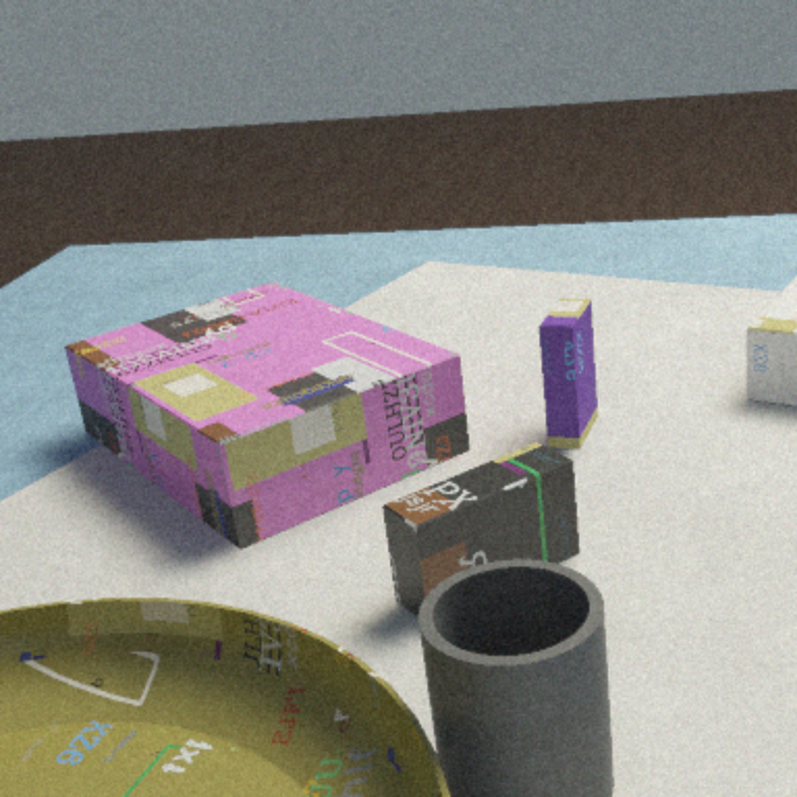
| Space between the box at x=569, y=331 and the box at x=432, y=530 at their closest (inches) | 2.9 |
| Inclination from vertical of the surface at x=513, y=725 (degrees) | 0 |
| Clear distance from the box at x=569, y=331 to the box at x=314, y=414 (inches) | 1.4 |
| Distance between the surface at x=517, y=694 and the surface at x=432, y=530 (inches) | 4.5 |
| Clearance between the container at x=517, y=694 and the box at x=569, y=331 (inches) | 7.4 |
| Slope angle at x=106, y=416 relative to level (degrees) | 90 |
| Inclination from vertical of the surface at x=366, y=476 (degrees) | 0 |
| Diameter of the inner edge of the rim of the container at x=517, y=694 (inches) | 1.7 |
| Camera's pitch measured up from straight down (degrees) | 67 |
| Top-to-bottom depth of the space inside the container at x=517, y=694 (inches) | 2.0 |
